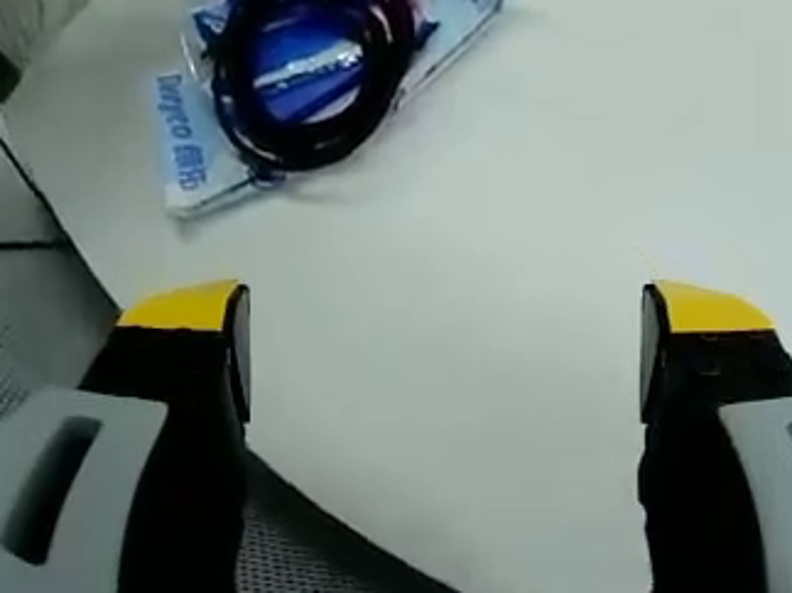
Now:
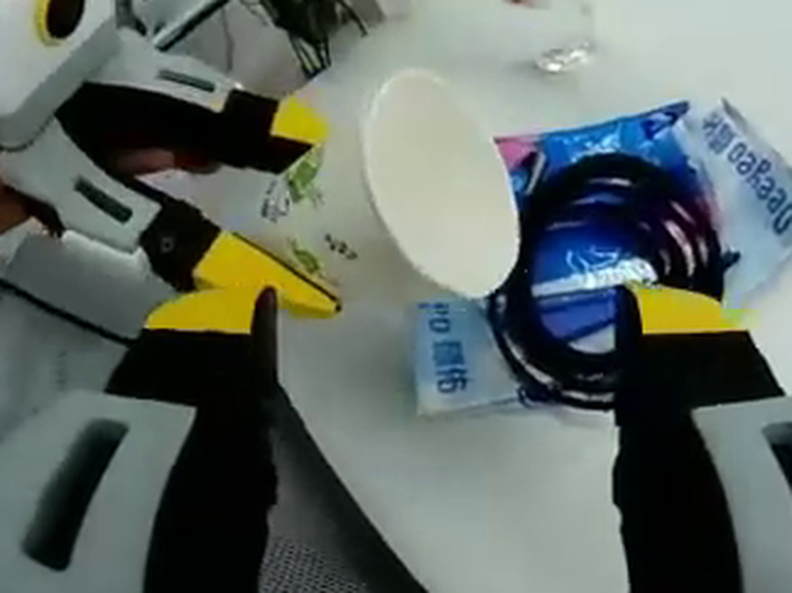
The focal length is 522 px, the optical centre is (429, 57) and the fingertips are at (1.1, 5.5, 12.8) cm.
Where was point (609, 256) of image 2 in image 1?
[320, 43]
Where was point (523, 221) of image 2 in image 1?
[241, 22]
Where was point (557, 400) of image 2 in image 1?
[283, 174]
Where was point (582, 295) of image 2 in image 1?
[298, 79]
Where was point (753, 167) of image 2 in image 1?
out of view
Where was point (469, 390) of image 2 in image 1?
[208, 184]
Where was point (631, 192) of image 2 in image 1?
out of view
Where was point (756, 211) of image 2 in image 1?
out of view
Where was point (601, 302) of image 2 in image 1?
[317, 78]
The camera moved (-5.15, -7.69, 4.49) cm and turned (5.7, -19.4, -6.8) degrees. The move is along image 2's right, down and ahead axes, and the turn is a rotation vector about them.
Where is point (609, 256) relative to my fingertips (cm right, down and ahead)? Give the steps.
Same point in image 1: (320, 43)
Lens distortion: too large to triangulate
Depth by eye ≈ 22.6 cm
Right of the camera ≈ 8.6 cm
Down from the camera ≈ 9.5 cm
Offset = (right, down, depth) - fingertips = (8.6, 9.5, 22.6) - (1.1, 5.5, 12.8) = (7.5, 4.0, 9.8) cm
Between the fingers? no
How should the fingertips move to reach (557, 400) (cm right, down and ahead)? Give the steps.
Same point in image 1: (283, 174)
Lens distortion: too large to triangulate
Depth by eye ≈ 18.6 cm
Right of the camera ≈ 5.6 cm
Down from the camera ≈ 15.0 cm
Offset = (right, down, depth) - fingertips = (5.6, 15.0, 18.6) - (1.1, 5.5, 12.8) = (4.5, 9.5, 5.8) cm
Between the fingers? no
